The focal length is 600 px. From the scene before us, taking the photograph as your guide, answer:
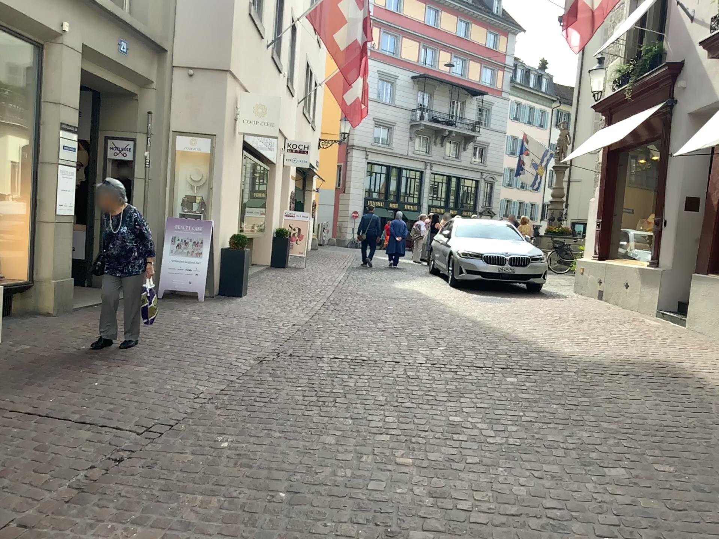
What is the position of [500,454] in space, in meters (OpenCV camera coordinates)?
(0.81, 1.03, 3.31)

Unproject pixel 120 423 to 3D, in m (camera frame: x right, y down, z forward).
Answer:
(-1.41, 0.93, 3.61)

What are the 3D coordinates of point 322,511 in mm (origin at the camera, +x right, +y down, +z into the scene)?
(-136, 1063, 2633)

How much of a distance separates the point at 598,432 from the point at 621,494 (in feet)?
2.77

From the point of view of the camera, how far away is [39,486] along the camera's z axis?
9.16ft

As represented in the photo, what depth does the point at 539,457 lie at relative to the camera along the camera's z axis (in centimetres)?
328

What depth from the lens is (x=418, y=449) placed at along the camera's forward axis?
3371 millimetres

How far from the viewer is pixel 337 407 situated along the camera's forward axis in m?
4.08

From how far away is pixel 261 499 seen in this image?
2729 mm

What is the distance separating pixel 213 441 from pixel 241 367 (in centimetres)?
160

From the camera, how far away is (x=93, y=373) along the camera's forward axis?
14.8ft

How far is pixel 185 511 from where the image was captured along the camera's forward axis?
2.62m

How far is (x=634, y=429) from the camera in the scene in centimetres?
375

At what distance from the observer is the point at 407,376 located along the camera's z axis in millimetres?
4910
